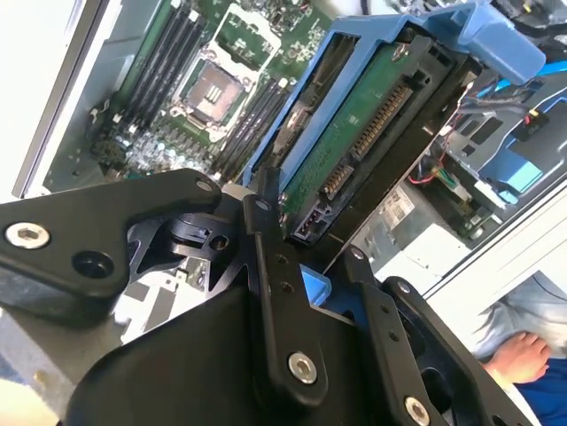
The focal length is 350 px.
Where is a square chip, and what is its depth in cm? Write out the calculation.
Position in the image: (215, 90)
Edges: (196, 116), (226, 73)
Size in pixels = sqrt((226 - 196)^2 + (116 - 73)^2) = 52 px
Real size ≈ 6.4 cm
Distance = focal length * real size / size in pixels = 350 * 6.4 / 52 = 43.1 cm
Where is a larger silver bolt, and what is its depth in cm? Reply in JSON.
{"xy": [28, 235], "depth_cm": 6.5}
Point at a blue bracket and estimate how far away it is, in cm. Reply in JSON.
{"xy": [473, 28], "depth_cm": 8.7}
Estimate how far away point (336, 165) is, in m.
0.12
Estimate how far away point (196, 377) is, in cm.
6.3
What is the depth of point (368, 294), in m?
0.10
